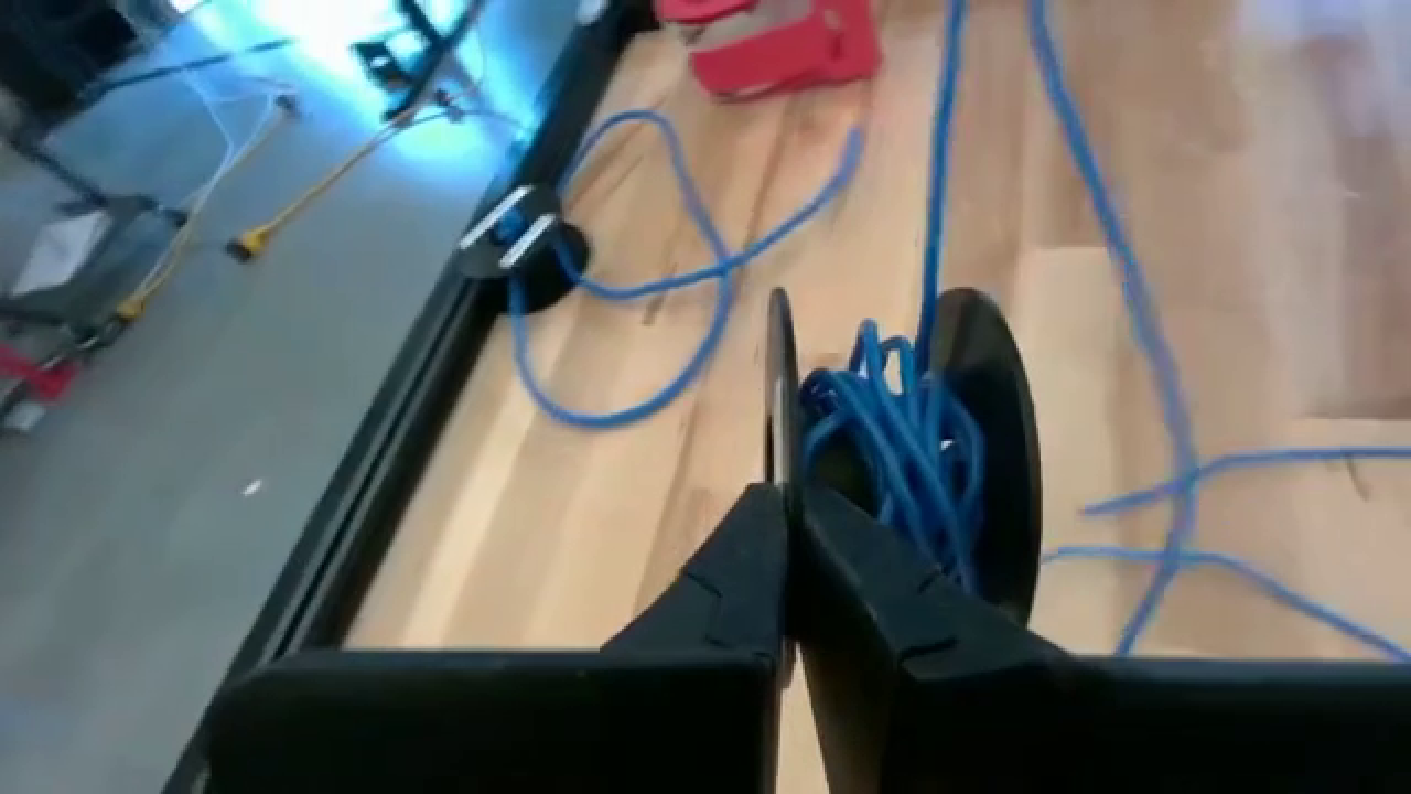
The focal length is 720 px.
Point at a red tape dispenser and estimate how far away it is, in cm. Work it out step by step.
Position in the image: (772, 45)
Edges: (693, 49), (878, 49)
Span in pixels = 878 − 693 = 185 px
True span ≈ 10.5 cm
Distance = focal length × true span ÷ span in pixels = 720 × 10.5 ÷ 185 = 40.9 cm
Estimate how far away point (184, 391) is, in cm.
216.1
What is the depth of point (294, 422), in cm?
187.9
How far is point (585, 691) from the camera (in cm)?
3.5
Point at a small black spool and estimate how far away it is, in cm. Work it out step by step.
Position in the image: (501, 254)
Edges: (491, 211), (558, 298)
Span in pixels = √((558 − 491)² + (298 − 211)²) = 110 px
True span ≈ 6.3 cm
Distance = focal length × true span ÷ span in pixels = 720 × 6.3 ÷ 110 = 41.2 cm
